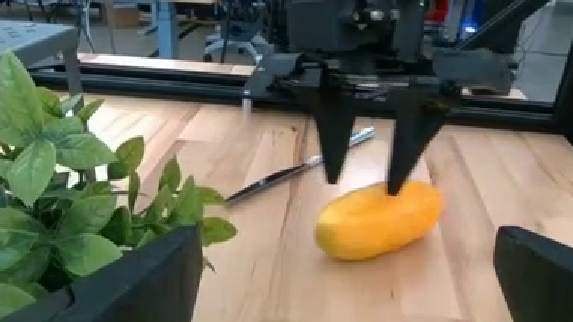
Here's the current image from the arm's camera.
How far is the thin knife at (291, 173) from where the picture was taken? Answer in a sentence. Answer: In this image, the depth of the thin knife at (291, 173) is roughly 48.5 centimetres.
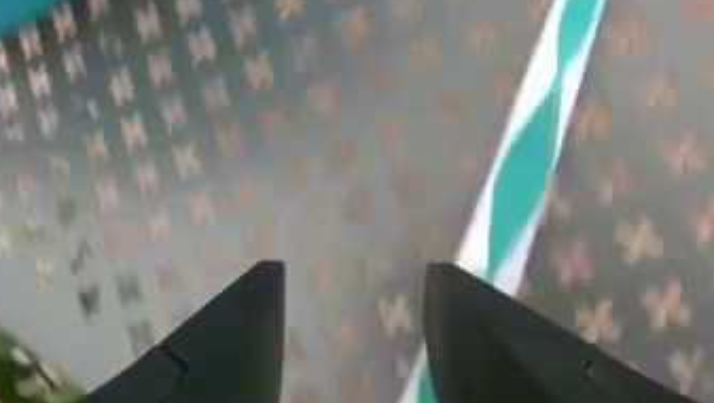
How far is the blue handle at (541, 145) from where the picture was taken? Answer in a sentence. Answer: In this image, the depth of the blue handle at (541, 145) is roughly 12.6 centimetres.
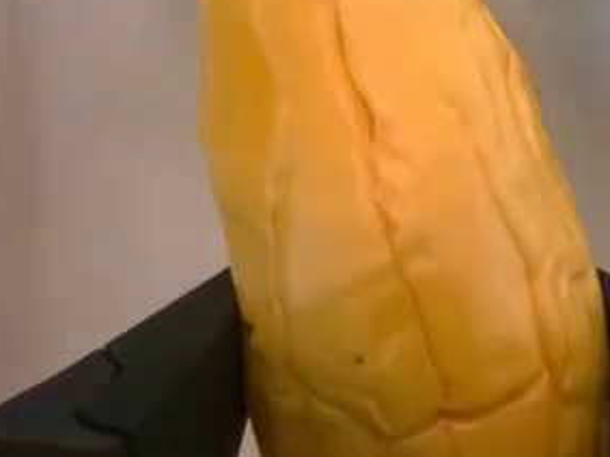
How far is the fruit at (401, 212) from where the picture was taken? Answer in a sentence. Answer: In this image, the depth of the fruit at (401, 212) is roughly 7.6 centimetres.
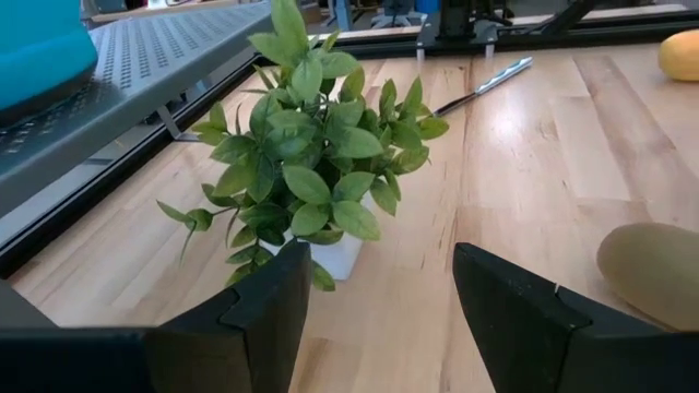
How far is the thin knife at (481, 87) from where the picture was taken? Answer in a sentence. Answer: In this image, the depth of the thin knife at (481, 87) is roughly 45.5 centimetres.
